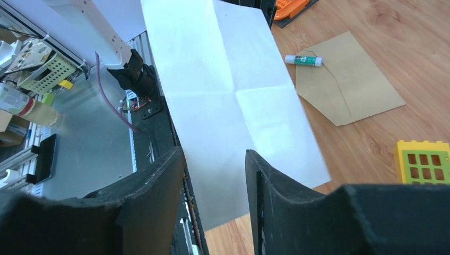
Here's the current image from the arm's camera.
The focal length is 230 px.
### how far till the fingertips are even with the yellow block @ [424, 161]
about 9.7 centimetres

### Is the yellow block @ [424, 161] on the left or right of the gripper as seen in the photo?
right

